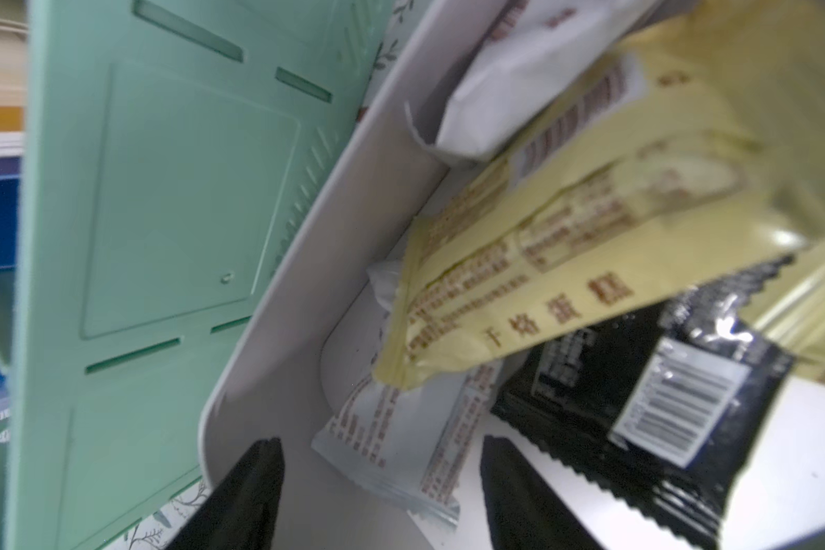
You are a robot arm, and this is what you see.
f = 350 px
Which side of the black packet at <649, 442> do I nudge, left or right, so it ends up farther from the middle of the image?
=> Left
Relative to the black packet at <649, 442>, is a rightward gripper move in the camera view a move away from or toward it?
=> Toward
